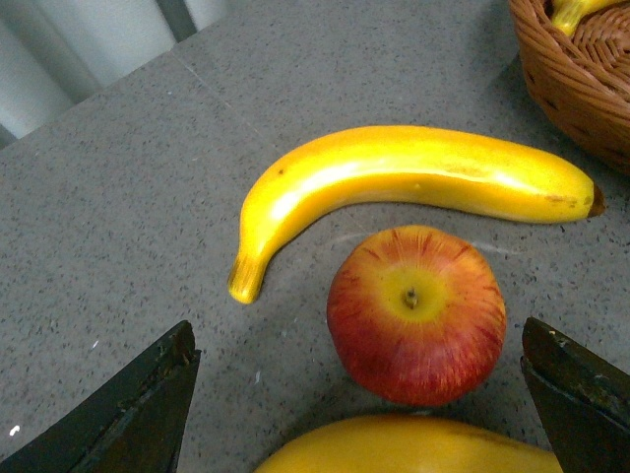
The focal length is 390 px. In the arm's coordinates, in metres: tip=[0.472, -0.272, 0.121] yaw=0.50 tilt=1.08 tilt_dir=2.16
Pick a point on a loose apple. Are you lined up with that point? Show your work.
Loose apple: at (415, 315)
Going straight down, the gripper lands at: (356, 365)
Gap right in the picture ≈ 0.021 m
Gap up in the picture ≈ 0.016 m
Picture right, in the arm's axes = (cos(yaw), sin(yaw)) = (cos(0.50), sin(0.50)) = (0.878, 0.479)
Picture up, in the arm's axes = (-sin(yaw), cos(yaw)) = (-0.479, 0.878)
Move = gap right × picture right + gap up × picture up = 0.021 × (0.878, 0.479) + 0.016 × (-0.479, 0.878) = (0.011, 0.024) m
Target = tip + move = (0.472, -0.272) + (0.011, 0.024) = (0.483, -0.248) m
Length of the move = √(0.011² + 0.024²) = 0.026 m
Lined up (within 0.02 m)? 0.026 ≥ 0.02, so no
